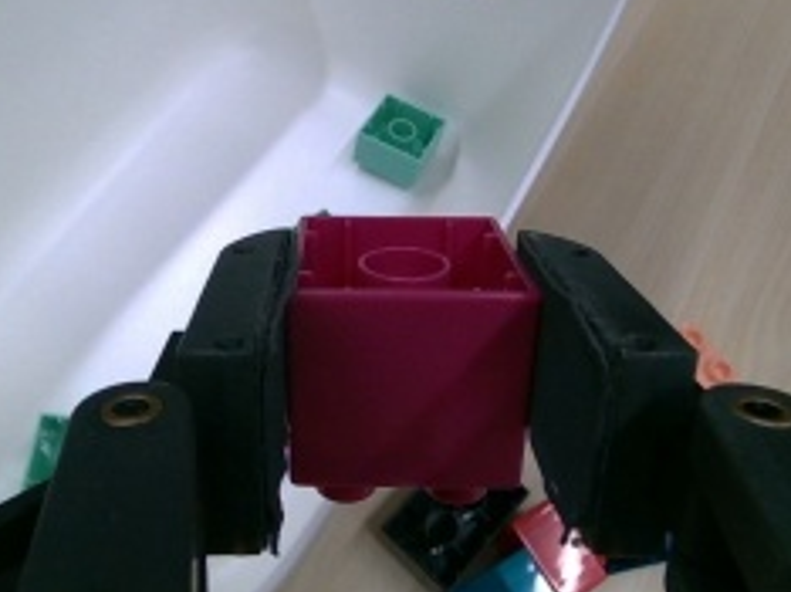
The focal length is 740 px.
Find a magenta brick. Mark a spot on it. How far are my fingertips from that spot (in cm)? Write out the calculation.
Where the fingertips would meet: at (407, 306), depth: about 11.4 cm
Magenta brick: at (403, 360), depth: about 8.5 cm
Forward = object depth - fingertip depth = 8.5 - 11.4 = -2.9 cm
Right of the fingertips: about -0.3 cm
Down from the fingertips: about 0.4 cm
Total distance = sqrt(forward^2 + right^2 + down^2) = sqrt((-2.9)^2 + (-0.3)^2 + 0.4^2) = 2.9 cm
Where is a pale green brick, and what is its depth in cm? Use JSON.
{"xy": [403, 143], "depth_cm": 33.3}
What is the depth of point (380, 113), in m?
0.339
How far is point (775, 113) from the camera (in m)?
0.390
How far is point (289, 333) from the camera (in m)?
0.085
